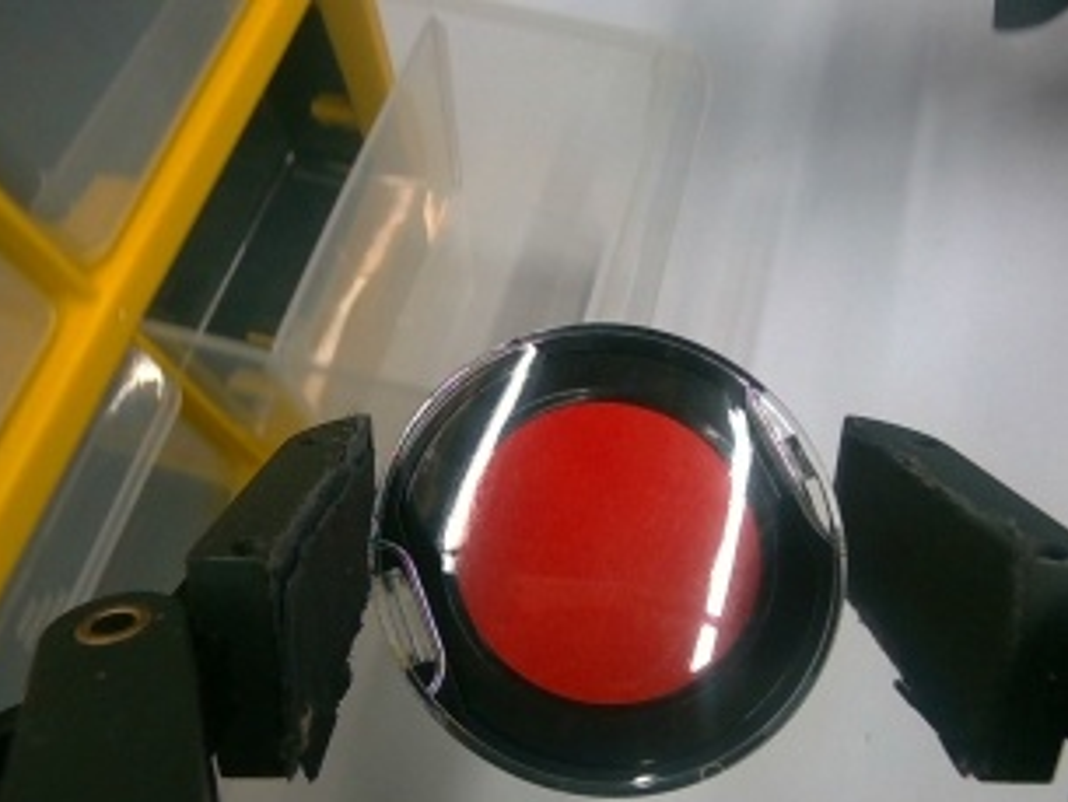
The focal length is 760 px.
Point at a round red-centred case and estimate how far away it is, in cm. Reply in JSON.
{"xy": [607, 555], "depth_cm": 8.8}
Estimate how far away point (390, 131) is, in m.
0.207
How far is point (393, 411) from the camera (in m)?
0.174
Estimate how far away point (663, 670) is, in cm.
8.6
